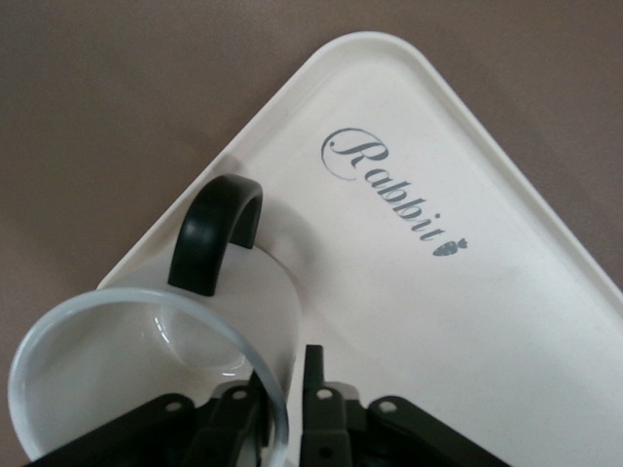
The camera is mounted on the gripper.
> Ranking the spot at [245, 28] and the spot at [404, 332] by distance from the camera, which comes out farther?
spot at [404, 332]
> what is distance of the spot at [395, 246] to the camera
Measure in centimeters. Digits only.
19.0
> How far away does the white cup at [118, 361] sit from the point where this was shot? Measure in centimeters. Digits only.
16.6
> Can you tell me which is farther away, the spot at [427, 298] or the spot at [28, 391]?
spot at [427, 298]
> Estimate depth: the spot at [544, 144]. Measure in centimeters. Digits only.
17.6
